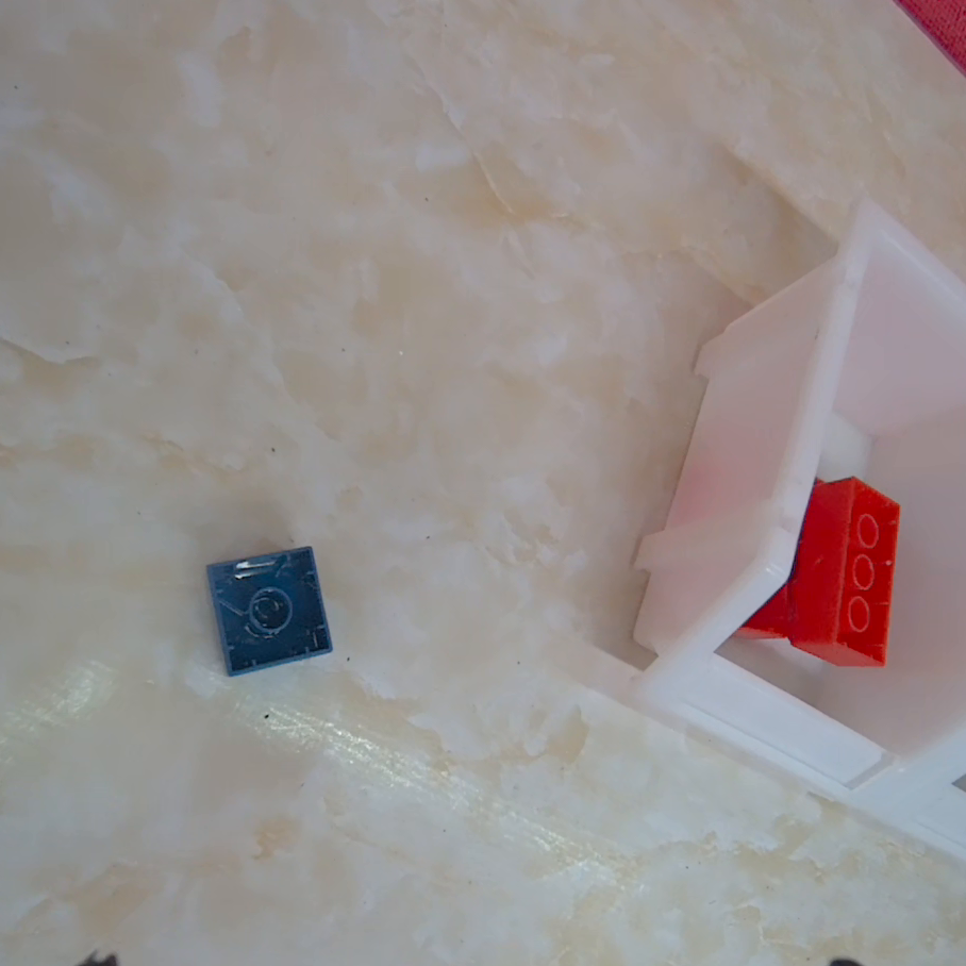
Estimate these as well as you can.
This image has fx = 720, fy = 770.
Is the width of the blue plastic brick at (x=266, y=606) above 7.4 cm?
no
